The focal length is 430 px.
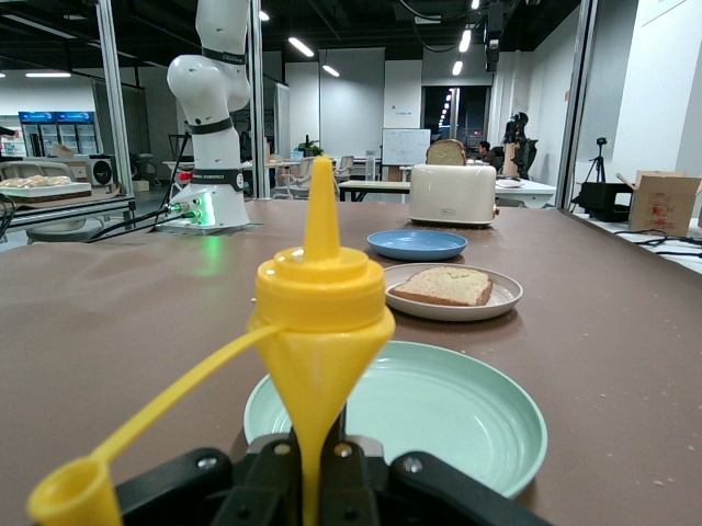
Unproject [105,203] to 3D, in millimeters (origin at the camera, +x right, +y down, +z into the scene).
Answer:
(-1040, -259, 1767)

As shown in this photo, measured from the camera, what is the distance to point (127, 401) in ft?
1.08

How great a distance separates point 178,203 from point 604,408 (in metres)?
0.97

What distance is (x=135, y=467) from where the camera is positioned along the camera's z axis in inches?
10.31

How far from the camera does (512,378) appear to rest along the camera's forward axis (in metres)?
0.38

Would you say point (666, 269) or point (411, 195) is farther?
point (411, 195)

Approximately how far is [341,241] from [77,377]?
0.63m

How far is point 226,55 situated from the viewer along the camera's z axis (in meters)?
0.95

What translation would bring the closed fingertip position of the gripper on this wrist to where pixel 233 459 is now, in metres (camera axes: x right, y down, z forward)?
(-0.067, 0.065, 0.106)

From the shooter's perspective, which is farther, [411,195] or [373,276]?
[411,195]

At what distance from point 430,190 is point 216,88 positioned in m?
0.58

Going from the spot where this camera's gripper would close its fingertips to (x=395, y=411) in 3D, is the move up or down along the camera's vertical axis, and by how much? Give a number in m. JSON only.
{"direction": "down", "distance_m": 0.049}

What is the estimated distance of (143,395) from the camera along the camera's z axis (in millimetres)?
339

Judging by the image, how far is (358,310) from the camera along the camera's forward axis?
10.9 centimetres

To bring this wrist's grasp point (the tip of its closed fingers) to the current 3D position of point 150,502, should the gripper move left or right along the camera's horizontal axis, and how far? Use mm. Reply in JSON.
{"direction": "left", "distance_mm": 35}

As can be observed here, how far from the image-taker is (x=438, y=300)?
52.1cm

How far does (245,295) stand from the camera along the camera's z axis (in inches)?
22.93

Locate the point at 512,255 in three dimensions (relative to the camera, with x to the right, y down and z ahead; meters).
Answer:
(0.315, -0.018, 0.841)

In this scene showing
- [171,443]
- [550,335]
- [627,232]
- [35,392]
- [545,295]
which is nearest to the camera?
[171,443]

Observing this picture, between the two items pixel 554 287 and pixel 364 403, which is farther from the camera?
pixel 554 287

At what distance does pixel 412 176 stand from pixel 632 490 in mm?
959

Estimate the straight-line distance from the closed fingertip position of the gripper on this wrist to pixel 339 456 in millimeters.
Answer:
51

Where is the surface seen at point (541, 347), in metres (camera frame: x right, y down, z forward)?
(0.194, 0.086, 0.437)

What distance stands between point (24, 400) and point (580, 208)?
5.237 ft

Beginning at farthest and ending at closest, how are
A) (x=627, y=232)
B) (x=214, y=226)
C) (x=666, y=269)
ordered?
(x=627, y=232) > (x=214, y=226) > (x=666, y=269)

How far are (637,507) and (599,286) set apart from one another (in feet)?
1.55

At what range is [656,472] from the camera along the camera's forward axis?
0.871ft
